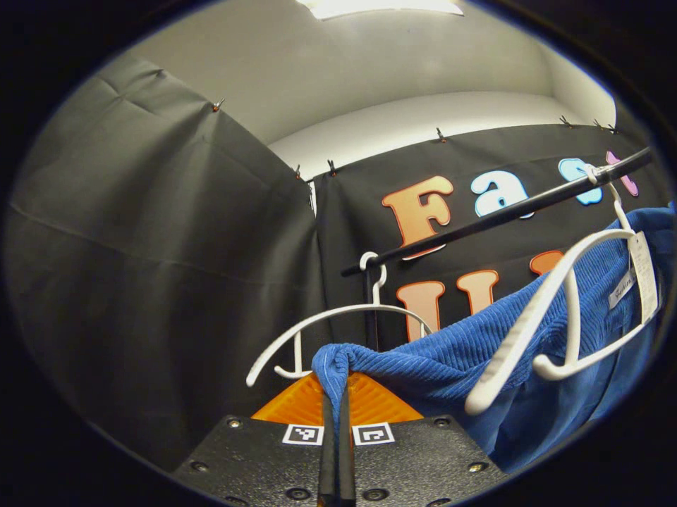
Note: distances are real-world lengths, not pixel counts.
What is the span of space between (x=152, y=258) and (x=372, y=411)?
0.439m

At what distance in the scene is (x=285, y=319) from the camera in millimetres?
603

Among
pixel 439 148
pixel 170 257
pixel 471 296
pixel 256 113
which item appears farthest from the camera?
pixel 256 113

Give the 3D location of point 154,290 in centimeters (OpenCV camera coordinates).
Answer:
(-33.3, 7.4, 30.3)

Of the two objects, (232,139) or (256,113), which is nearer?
(232,139)

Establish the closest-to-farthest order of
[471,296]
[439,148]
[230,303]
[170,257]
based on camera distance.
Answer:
[170,257], [230,303], [471,296], [439,148]

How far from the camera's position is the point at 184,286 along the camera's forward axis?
14.44 inches

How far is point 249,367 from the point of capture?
0.434 meters

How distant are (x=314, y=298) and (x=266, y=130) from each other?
178.7 cm

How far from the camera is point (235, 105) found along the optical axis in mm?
1281

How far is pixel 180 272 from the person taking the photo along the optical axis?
368mm

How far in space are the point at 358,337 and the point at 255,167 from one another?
0.755 m

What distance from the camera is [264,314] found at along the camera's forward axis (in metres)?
0.544

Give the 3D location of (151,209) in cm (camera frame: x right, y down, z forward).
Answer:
(-37.4, -10.2, 32.8)

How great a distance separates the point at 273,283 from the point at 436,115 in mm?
1599

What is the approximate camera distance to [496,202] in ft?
1.952

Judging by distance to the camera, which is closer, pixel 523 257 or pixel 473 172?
pixel 523 257

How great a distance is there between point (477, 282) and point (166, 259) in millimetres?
779

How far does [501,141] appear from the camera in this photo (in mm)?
651

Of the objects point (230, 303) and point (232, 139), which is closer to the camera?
point (230, 303)

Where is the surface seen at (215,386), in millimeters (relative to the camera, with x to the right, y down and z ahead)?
(-254, 310, 334)

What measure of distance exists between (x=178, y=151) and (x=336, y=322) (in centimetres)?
78.4

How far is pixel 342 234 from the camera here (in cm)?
87.8
